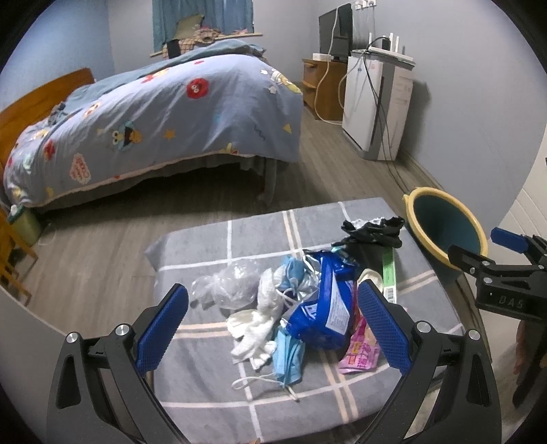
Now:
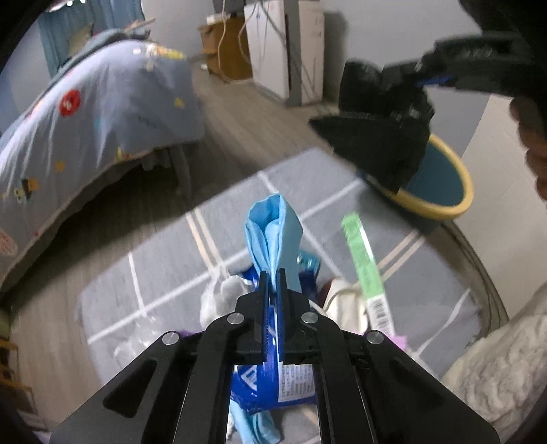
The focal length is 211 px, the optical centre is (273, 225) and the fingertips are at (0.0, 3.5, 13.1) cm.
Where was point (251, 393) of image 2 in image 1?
[309, 318]
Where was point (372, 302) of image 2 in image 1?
[387, 289]
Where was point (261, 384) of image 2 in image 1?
[320, 311]
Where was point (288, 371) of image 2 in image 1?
[336, 309]
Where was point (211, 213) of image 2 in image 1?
[300, 217]
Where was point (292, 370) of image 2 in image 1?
[337, 308]
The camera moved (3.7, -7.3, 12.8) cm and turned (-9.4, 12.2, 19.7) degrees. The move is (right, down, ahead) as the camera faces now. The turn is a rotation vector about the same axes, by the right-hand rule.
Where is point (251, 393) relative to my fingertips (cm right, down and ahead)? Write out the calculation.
Same point in image 1: (309, 318)
Lens distortion: too large to triangulate
Estimated depth ≈ 12.3 cm
Right of the camera ≈ -1.7 cm
Down from the camera ≈ 12.9 cm
Offset = (right, down, depth) - fingertips = (-1.7, 12.9, 12.3) - (0.0, 3.5, 13.1) = (-1.7, 9.4, -0.8) cm
Between the fingers? no
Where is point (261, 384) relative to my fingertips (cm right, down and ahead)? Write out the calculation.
Same point in image 1: (320, 311)
Lens distortion: too large to triangulate
Estimated depth ≈ 12.2 cm
Right of the camera ≈ -0.9 cm
Down from the camera ≈ 11.7 cm
Offset = (right, down, depth) - fingertips = (-0.9, 11.7, 12.2) - (0.0, 3.5, 13.1) = (-0.9, 8.2, -0.9) cm
Between the fingers? no
